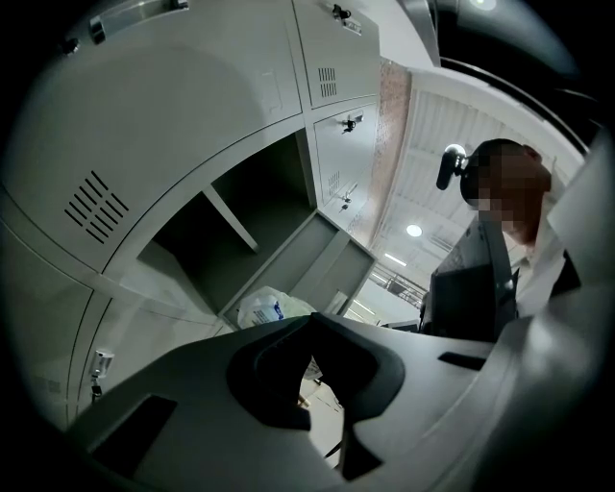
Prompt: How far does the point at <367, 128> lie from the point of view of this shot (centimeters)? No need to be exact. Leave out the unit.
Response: 46

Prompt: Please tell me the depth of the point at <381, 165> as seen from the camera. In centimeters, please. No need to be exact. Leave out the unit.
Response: 231

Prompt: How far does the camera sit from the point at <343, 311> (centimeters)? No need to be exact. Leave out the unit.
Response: 38

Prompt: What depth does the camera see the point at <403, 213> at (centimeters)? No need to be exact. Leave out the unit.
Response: 441

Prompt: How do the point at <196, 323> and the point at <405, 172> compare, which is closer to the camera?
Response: point at <196, 323>

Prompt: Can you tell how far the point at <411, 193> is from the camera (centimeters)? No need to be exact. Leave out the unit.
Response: 379

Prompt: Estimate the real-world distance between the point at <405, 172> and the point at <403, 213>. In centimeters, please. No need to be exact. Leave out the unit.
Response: 144

